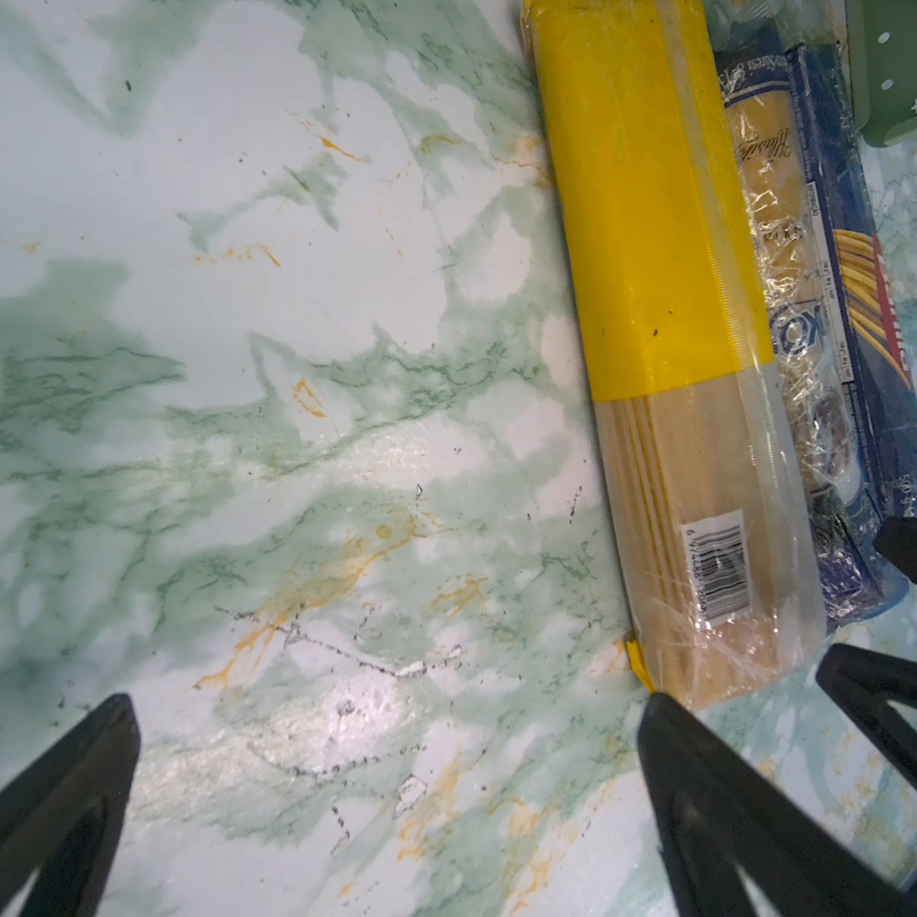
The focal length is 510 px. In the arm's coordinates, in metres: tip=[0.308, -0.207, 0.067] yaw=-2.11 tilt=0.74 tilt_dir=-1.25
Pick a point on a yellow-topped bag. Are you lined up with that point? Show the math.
Yellow-topped bag: at (717, 562)
Going straight down, the gripper lands at: (276, 636)
Offset right in the picture ≈ 0.156 m
Offset up in the picture ≈ 0.010 m
Picture right, in the arm's axes = (cos(yaw), sin(yaw)) = (cos(-2.11), sin(-2.11)) = (-0.513, -0.858)
Picture up, in the arm's axes = (-sin(yaw), cos(yaw)) = (0.858, -0.513)
Move = offset right × picture right + offset up × picture up = 0.156 × (-0.513, -0.858) + 0.010 × (0.858, -0.513) = (-0.071, -0.139) m
Target = tip + move = (0.308, -0.207) + (-0.071, -0.139) = (0.237, -0.346) m
Length of the move = √((-0.071)² + (-0.139)²) = 0.156 m
Lined up (within 0.02 m)? 0.156 ≥ 0.02, so no
